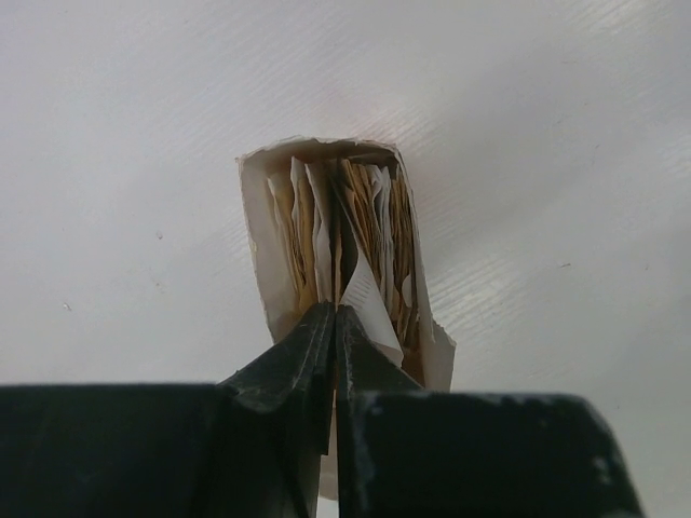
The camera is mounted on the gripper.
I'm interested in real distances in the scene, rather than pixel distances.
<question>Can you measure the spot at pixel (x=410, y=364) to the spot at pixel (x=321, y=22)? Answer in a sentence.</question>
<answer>The real-world distance between the spot at pixel (x=410, y=364) and the spot at pixel (x=321, y=22) is approximately 207 millimeters.</answer>
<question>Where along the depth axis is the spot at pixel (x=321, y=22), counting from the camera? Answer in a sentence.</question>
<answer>The spot at pixel (x=321, y=22) appears at a camera distance of 250 millimeters.</answer>
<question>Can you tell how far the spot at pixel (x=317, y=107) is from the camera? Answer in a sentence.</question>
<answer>The spot at pixel (x=317, y=107) appears at a camera distance of 261 millimeters.</answer>
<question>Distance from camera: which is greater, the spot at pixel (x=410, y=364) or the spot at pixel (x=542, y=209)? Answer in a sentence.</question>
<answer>In terms of distance to the camera, between the spot at pixel (x=410, y=364) and the spot at pixel (x=542, y=209) the larger belongs to the spot at pixel (x=542, y=209).</answer>
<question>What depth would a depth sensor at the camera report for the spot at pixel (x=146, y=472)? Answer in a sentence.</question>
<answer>From the lens, the spot at pixel (x=146, y=472) is about 30 millimeters away.</answer>
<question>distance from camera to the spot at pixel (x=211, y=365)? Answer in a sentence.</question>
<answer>The spot at pixel (x=211, y=365) is at a depth of 304 millimeters.</answer>
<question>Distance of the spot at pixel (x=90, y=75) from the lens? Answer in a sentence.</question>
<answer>The camera is separated from the spot at pixel (x=90, y=75) by 268 millimeters.</answer>
